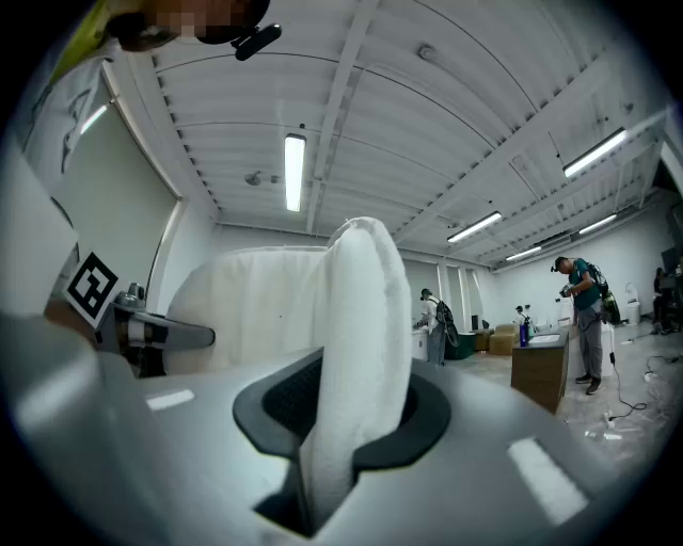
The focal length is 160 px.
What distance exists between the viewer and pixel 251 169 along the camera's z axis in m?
1.792

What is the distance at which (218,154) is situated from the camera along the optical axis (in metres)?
1.467

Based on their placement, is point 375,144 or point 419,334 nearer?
point 375,144

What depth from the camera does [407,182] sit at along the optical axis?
2.016 m

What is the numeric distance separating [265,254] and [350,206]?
266.8 cm

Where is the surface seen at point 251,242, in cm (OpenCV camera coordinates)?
(-184.4, -53.8, 289.6)

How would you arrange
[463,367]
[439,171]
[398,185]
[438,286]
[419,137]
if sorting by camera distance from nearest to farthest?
[419,137] < [439,171] < [398,185] < [463,367] < [438,286]

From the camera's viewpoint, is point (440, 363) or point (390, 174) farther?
point (440, 363)

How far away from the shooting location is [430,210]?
7.898ft

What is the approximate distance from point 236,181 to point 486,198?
3.958m

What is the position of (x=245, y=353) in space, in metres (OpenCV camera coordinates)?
(-0.106, 0.090, 0.146)

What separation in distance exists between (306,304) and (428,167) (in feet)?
7.664

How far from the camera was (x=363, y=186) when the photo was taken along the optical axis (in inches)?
84.57

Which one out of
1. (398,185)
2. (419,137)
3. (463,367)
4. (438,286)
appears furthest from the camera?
(438,286)

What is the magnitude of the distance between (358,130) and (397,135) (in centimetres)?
42.1

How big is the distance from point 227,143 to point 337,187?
5.097 feet

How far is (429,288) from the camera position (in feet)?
12.465

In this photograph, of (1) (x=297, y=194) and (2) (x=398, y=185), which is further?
(2) (x=398, y=185)

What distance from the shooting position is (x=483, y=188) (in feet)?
6.004

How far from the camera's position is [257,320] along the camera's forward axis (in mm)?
155

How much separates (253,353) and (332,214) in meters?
2.951

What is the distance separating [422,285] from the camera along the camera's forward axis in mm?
3763

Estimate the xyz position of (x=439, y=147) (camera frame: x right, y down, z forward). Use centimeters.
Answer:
(106.9, -139.1, 141.6)
